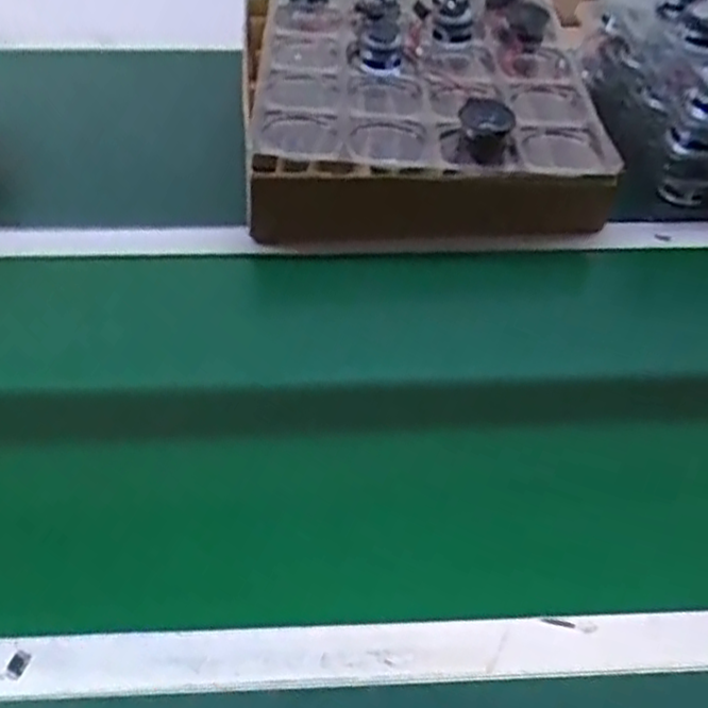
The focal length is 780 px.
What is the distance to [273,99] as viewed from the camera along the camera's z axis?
2.623ft

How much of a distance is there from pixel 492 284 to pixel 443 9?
0.343 metres

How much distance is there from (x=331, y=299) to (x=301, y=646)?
43.5cm

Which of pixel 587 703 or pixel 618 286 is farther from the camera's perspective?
pixel 618 286

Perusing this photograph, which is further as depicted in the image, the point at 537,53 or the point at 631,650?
the point at 537,53

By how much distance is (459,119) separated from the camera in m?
0.778

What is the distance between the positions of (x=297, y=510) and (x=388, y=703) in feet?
0.871

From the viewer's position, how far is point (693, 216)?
829mm

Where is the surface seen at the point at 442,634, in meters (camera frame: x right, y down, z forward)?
(0.061, 0.193, 0.534)

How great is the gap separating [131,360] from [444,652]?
585 millimetres

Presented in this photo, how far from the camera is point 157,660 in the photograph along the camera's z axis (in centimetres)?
51.2

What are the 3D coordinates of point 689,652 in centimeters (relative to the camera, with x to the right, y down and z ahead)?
(22.9, 20.4, 53.2)

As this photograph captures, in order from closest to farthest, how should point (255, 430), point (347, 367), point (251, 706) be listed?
point (251, 706) < point (255, 430) < point (347, 367)

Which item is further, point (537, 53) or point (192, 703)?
point (537, 53)

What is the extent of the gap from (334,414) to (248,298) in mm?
234

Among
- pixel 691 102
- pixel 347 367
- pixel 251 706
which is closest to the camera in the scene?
pixel 251 706

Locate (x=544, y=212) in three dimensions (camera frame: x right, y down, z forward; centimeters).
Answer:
(18.8, -14.0, 78.7)

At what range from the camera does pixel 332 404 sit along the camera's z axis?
68.6cm

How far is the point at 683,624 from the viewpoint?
1.781 ft

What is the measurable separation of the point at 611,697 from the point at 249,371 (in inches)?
23.35

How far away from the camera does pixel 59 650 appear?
0.515 meters

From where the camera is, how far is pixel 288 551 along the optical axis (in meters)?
0.754

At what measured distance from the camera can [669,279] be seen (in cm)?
85.5
